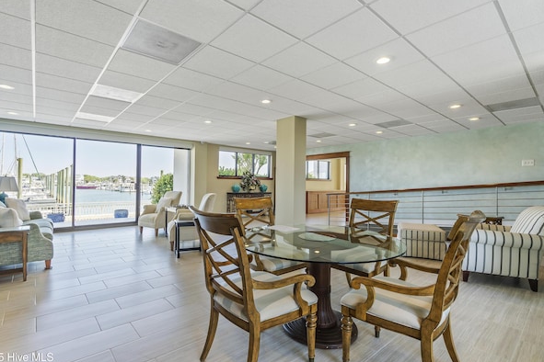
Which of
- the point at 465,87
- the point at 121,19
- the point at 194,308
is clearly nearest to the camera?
the point at 121,19

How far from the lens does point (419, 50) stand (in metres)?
2.61

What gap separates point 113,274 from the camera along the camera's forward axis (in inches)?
137

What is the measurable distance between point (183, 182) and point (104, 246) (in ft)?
12.2

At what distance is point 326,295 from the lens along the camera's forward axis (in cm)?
224

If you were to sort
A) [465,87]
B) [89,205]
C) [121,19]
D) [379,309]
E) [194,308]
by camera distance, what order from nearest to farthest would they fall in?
1. [379,309]
2. [121,19]
3. [194,308]
4. [465,87]
5. [89,205]

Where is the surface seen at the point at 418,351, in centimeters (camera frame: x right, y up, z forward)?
(103, -121, 198)

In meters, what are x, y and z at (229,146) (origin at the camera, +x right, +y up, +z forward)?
(-1.41, 1.15, 9.06)

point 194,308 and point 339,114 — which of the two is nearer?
point 194,308

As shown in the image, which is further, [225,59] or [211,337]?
[225,59]

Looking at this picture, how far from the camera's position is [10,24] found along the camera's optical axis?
212 centimetres

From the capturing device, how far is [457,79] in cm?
332

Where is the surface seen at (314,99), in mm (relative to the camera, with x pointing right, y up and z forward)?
(620, 1207, 4070)

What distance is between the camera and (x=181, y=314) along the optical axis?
2.46 m

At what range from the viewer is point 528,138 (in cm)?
579

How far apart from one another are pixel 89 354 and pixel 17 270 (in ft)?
7.69

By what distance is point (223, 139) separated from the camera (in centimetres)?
768

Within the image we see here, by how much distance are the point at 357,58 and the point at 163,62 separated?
200 centimetres

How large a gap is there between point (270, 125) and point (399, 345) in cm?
451

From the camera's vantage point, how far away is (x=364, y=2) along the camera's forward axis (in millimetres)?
1905

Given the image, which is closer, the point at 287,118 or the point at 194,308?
the point at 194,308

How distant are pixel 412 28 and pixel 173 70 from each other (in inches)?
93.9

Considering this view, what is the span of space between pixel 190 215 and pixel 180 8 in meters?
3.61
